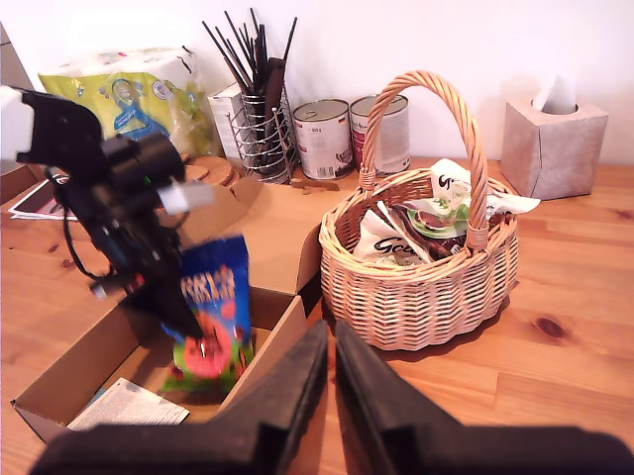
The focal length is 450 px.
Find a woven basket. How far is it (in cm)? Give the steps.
Pixel: (412, 307)
Edges: (375, 346), (475, 122)
Size in pixels = sqrt((475 - 375)^2 + (346 - 122)^2) = 245 px
True size: about 24.1 cm
Depth = focal length * true size / size in pixels = 450 * 24.1 / 245 = 44.3 cm
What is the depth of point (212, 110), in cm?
82.2
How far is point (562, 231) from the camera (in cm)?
61.6
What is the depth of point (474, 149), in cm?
36.9
